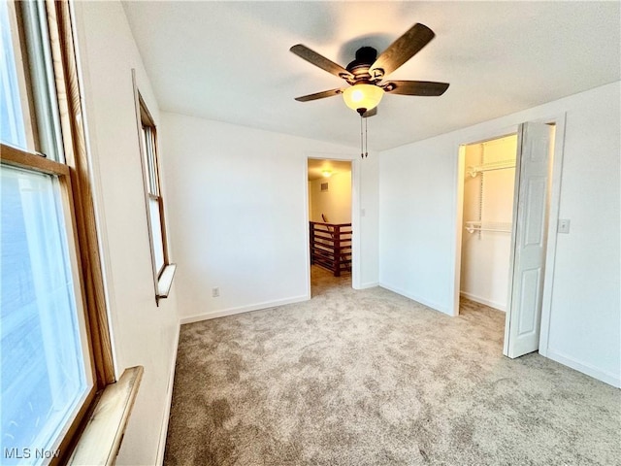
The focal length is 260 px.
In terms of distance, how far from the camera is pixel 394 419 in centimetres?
160

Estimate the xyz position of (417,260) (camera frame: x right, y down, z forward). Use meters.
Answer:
(1.46, 0.38, 3.52)

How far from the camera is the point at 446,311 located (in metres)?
3.11

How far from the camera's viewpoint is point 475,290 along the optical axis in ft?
11.6

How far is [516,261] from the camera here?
2.16m

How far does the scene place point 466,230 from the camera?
3.59 metres

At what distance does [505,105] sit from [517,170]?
0.59m

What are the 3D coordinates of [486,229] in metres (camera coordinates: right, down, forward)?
(2.28, -0.04, 3.35)

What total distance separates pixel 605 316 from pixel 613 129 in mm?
1345

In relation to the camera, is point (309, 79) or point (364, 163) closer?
point (309, 79)

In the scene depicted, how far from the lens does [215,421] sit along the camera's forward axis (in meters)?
1.61

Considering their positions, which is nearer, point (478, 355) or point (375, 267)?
point (478, 355)

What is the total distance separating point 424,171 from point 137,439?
11.5 ft

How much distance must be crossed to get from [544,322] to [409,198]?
1.94 m

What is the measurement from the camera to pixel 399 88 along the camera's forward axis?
5.36 ft

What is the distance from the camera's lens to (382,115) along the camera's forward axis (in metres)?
2.56

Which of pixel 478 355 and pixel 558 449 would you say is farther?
pixel 478 355

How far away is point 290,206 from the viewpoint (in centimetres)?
344

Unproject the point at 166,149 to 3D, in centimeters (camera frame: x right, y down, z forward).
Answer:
(-155, -90, 279)

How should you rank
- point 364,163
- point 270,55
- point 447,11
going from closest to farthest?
1. point 447,11
2. point 270,55
3. point 364,163

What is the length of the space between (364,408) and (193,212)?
2.52 meters

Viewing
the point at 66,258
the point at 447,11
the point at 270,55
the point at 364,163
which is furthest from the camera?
the point at 364,163

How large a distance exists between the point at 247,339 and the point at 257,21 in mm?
2547
